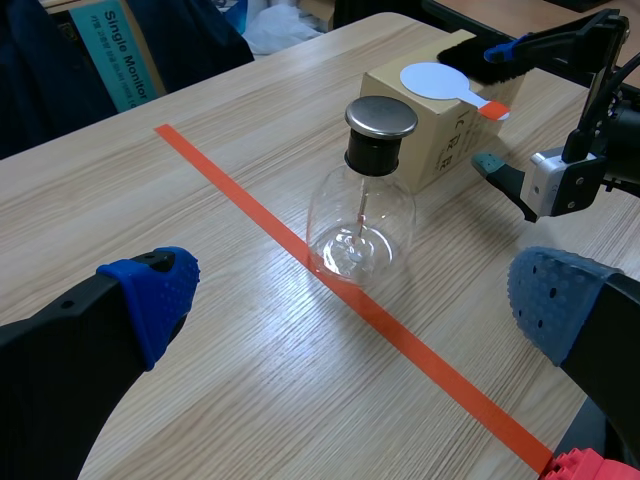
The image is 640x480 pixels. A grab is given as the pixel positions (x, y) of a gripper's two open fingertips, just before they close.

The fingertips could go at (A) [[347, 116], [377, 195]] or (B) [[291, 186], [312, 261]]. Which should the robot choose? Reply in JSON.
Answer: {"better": "A", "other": "slips"}

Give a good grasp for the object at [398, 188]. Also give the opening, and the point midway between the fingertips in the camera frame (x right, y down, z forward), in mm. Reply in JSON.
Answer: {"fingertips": [[316, 139], [437, 162]], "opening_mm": 88, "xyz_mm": [38, -70, 284]}

